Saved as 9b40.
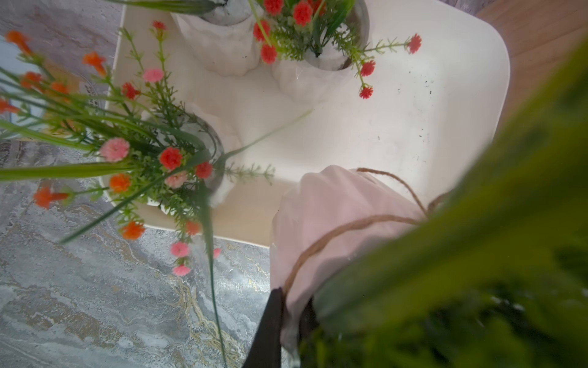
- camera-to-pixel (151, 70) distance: 10.7 cm
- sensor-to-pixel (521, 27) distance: 23.7 cm
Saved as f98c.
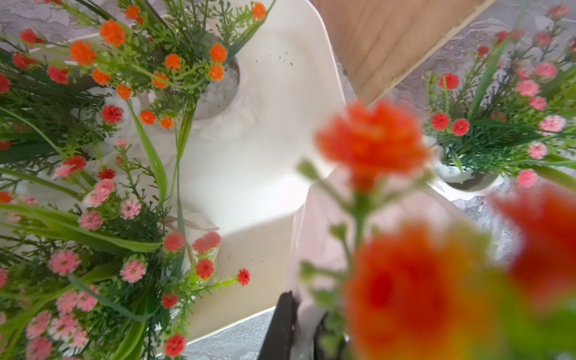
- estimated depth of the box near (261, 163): 28.0 cm
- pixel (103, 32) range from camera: 10.7 cm
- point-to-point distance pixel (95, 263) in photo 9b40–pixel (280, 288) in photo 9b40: 26.7 cm
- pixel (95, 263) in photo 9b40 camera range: 23.6 cm
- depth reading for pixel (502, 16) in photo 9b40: 25.6 cm
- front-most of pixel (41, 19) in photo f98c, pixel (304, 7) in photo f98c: pixel (304, 7) in photo f98c
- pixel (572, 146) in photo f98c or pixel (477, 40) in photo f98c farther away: pixel (477, 40) in photo f98c
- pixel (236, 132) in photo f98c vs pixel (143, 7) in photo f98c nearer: pixel (143, 7) in photo f98c
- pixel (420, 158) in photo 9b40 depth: 29.5 cm
